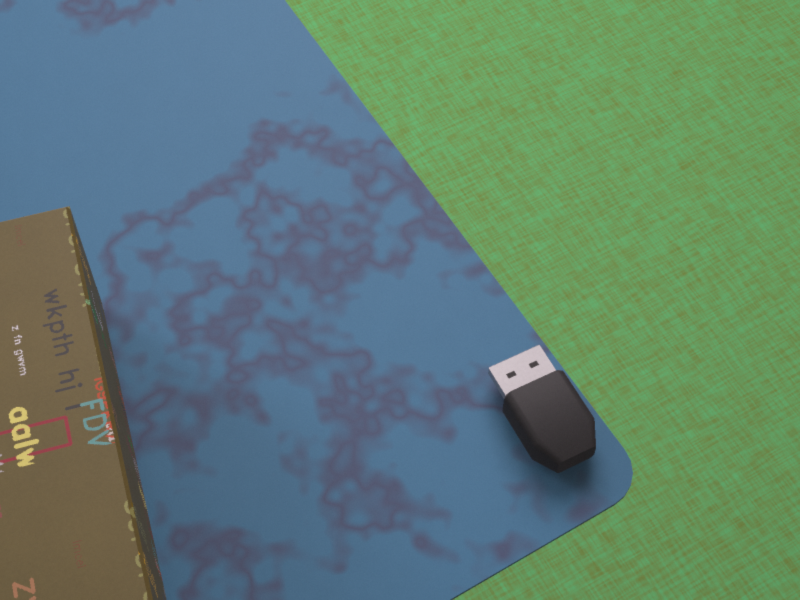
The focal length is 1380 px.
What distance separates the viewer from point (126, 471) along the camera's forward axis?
0.911 feet

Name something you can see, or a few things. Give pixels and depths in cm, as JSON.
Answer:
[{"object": "plug", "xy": [545, 410], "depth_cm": 32.1}]

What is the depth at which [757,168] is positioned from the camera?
1314mm

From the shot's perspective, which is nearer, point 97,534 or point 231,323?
point 97,534

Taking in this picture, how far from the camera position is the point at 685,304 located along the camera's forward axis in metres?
1.232

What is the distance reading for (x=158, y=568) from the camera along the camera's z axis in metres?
0.303

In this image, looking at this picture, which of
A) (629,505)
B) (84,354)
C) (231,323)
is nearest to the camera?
(84,354)

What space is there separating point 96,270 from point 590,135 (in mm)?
1027

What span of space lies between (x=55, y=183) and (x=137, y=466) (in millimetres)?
88

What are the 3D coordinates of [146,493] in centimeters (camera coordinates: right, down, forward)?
(-5.9, 4.5, 31.9)

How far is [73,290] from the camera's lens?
29.7 centimetres

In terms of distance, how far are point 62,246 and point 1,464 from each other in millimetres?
53

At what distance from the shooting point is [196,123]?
37.7cm

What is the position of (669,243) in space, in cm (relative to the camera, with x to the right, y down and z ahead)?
(24.7, -5.2, 126.7)

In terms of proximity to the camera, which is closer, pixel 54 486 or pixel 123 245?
pixel 54 486

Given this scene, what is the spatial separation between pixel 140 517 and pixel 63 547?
22mm

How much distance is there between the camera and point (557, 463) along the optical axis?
1.037 ft

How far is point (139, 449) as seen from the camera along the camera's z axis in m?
0.325
